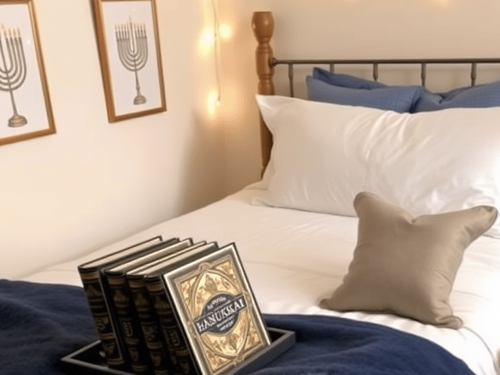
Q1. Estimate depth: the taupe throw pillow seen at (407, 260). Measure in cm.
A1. Approx. 245.9 cm.

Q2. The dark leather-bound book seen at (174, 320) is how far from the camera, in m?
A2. Approx. 2.046 m.

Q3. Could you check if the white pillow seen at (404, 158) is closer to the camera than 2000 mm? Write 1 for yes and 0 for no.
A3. 0

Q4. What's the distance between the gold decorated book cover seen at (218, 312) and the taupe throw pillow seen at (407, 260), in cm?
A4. Approx. 52.9 cm.

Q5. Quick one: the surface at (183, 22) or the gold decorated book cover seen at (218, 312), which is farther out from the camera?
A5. The surface at (183, 22).

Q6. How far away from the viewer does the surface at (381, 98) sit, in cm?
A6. Approx. 342.1 cm.

